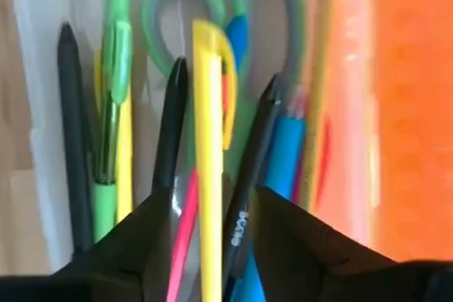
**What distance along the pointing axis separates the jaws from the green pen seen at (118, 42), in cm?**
5.3 cm or so.

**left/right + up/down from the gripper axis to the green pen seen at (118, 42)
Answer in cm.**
It's 3.4 cm left and 4.3 cm up in the gripper's frame.

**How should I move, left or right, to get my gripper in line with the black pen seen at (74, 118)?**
Left, judging by the image.

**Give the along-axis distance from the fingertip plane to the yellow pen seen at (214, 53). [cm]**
Looks like 3.8 cm.

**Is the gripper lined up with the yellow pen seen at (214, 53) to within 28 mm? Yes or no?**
no

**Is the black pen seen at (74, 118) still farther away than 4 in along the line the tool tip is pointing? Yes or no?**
no

